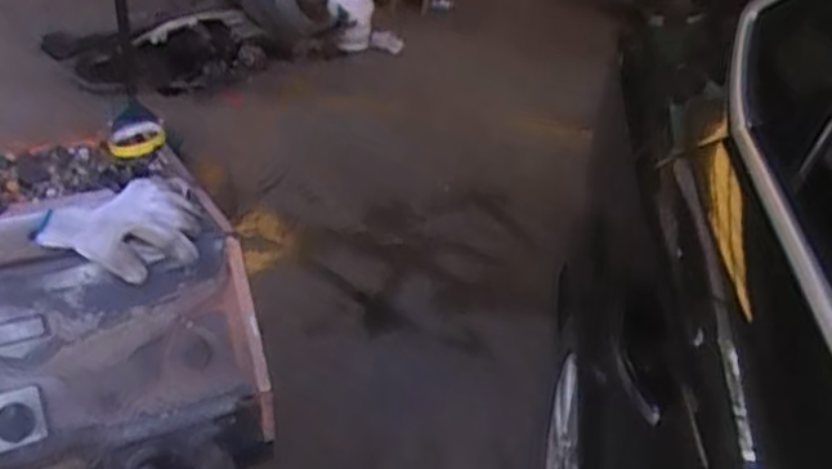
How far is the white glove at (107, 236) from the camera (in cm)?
99.4
